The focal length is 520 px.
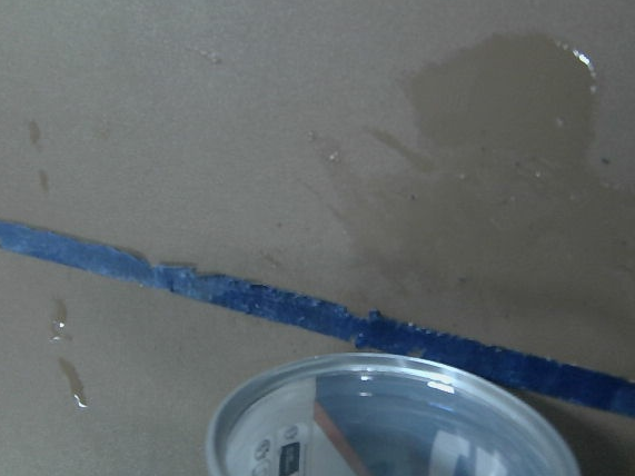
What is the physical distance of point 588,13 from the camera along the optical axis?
11.8 centimetres

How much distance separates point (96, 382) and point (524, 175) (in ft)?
0.480

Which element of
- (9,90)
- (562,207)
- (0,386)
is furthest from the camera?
(0,386)

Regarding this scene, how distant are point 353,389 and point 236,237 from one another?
5.4cm

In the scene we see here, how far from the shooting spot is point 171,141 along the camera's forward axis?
15.1 centimetres

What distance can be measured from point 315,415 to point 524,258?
7.1 centimetres

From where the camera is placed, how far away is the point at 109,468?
17.7 centimetres

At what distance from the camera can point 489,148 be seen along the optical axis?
0.422 feet

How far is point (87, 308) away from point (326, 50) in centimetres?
11.0

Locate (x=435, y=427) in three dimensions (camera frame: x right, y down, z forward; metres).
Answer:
(0.032, 0.052, 0.140)

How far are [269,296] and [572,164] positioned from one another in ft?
0.289

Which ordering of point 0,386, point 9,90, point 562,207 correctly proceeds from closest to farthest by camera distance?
point 562,207
point 9,90
point 0,386

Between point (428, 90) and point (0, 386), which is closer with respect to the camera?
point (428, 90)

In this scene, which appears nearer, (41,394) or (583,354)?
(583,354)

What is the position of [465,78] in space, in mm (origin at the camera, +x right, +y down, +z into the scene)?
(37, -40, 127)

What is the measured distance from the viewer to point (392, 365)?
0.141 meters

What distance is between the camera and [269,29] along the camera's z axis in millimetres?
138

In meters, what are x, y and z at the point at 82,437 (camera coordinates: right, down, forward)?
(-0.079, 0.068, 0.178)

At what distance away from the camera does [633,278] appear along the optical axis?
125 mm

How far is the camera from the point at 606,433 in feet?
0.438

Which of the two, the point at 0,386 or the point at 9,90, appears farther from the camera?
the point at 0,386

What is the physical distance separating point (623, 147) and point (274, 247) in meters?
0.093

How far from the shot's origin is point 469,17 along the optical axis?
0.409 ft
